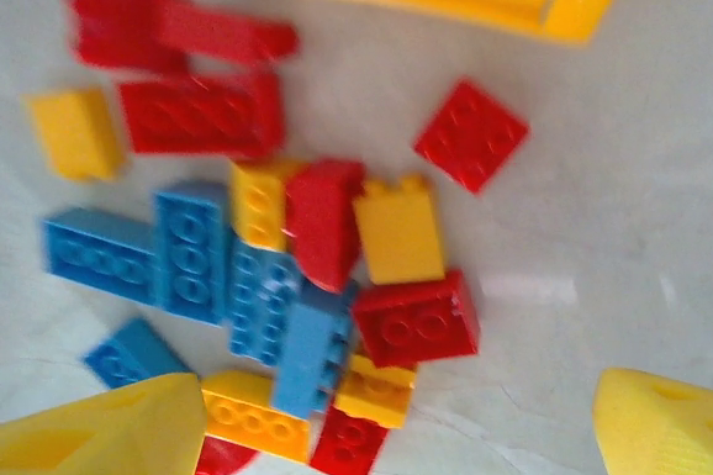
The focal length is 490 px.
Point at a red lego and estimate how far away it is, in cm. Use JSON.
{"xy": [473, 135], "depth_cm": 17.1}
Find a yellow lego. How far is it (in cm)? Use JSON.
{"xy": [396, 218], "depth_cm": 19.5}
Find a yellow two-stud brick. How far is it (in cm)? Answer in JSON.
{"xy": [78, 137], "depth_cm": 21.9}
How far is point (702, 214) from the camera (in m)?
0.183
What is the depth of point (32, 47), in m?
0.225
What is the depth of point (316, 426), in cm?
26.3
